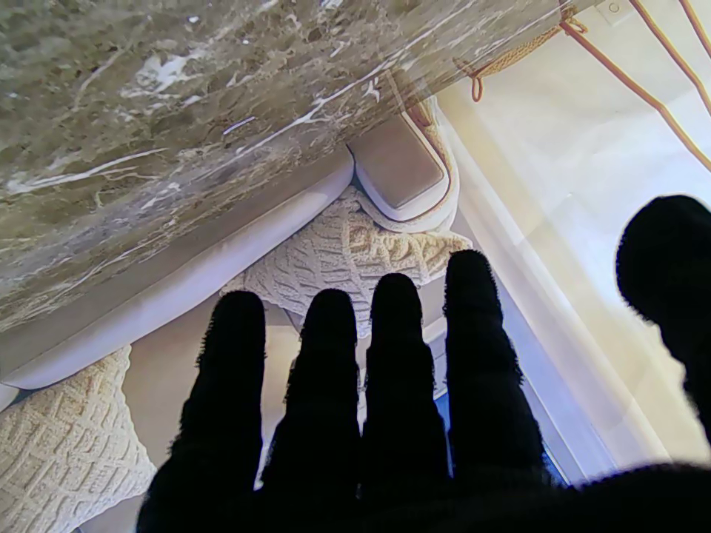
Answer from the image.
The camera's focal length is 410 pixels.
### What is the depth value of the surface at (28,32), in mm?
Looks like 144 millimetres.

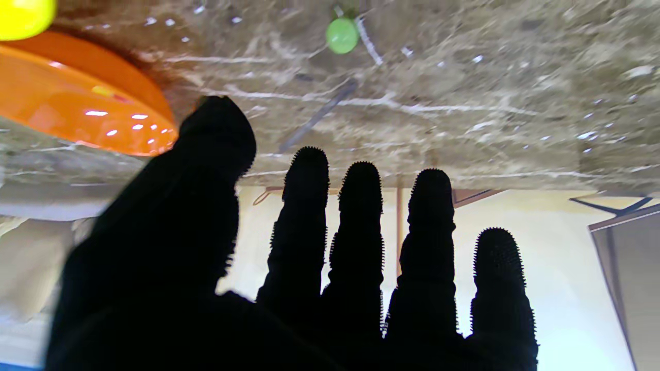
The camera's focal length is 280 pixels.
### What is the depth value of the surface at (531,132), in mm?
Looks like 276 millimetres.

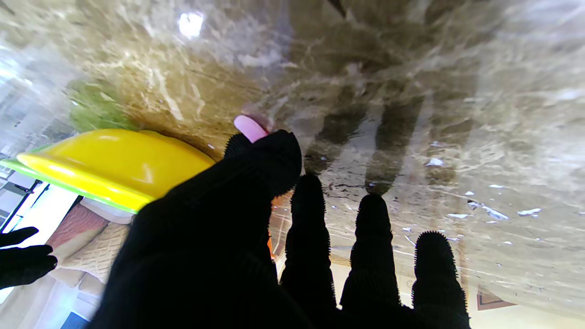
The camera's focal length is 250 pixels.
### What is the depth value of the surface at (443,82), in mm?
Looks like 71 millimetres.

